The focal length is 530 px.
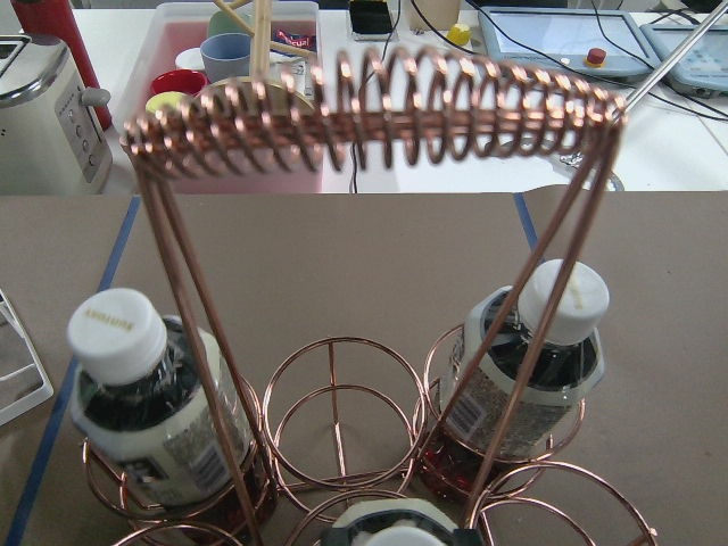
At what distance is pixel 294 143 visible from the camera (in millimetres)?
116

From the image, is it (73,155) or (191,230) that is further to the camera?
(73,155)

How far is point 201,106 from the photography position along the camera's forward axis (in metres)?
0.113

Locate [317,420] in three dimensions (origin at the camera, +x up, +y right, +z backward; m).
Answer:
(-0.108, -0.035, -0.395)

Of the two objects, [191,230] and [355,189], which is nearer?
[191,230]

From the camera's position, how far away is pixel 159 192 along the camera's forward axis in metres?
0.127

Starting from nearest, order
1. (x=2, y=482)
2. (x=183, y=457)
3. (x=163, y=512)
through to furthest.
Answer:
1. (x=183, y=457)
2. (x=163, y=512)
3. (x=2, y=482)

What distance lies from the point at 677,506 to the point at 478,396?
0.216m

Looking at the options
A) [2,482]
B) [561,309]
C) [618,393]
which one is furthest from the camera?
[618,393]

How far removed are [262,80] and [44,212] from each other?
0.933 feet

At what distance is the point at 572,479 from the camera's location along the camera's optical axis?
37.0 centimetres

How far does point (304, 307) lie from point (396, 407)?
0.122 m

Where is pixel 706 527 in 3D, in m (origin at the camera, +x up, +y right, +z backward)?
(-0.168, 0.229, -0.351)

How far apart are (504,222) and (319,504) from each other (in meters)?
0.327

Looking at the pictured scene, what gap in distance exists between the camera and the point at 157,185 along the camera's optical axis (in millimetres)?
125

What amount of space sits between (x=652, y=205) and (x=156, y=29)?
27.37 inches

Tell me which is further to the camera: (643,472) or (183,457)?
(643,472)

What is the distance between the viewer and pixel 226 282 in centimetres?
47.7

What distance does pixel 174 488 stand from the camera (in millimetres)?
251

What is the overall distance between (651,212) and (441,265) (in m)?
0.241

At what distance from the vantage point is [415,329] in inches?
17.72

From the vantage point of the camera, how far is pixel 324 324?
0.450m

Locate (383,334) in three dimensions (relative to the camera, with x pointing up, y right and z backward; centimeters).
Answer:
(-5.0, 1.6, -44.5)
